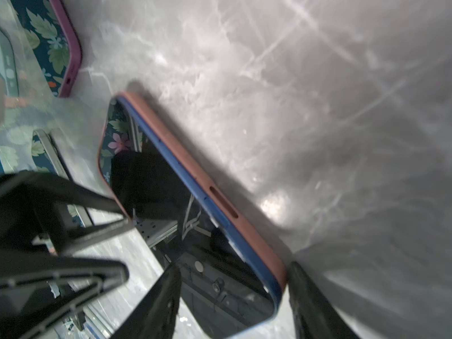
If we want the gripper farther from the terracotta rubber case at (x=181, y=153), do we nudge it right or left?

right

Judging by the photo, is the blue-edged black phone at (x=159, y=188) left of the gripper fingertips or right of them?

left

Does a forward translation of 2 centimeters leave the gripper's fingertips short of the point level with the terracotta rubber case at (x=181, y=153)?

yes

